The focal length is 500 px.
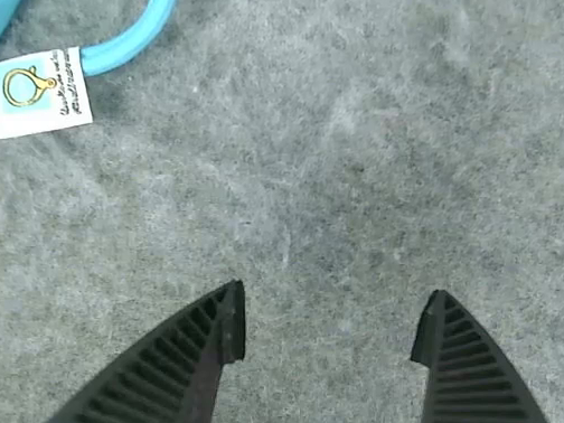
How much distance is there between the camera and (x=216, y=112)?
180mm

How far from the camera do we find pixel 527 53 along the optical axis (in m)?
0.198

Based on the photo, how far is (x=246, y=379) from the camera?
0.615 feet

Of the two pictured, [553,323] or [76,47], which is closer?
[76,47]

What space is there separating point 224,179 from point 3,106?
0.073 m

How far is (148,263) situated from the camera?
179 millimetres

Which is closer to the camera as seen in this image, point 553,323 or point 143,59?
point 143,59

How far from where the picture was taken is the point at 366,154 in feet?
0.625

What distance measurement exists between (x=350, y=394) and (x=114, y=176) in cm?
12.0

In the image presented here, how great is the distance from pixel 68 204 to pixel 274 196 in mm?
71

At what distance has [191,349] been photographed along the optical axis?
0.104 m

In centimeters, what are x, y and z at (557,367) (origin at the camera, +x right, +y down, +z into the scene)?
(11.5, 6.5, 20.9)

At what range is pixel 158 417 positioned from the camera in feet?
0.282

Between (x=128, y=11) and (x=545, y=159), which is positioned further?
(x=545, y=159)

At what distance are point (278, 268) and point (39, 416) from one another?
9.8cm

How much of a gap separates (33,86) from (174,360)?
0.106 meters

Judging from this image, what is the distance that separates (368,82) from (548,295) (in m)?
0.114

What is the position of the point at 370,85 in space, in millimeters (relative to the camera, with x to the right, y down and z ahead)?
(33, -47, 189)

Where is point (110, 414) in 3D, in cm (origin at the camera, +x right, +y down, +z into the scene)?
(-2.9, 3.4, 8.5)

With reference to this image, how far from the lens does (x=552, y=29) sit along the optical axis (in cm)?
20.0

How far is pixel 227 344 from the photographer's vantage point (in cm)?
11.7
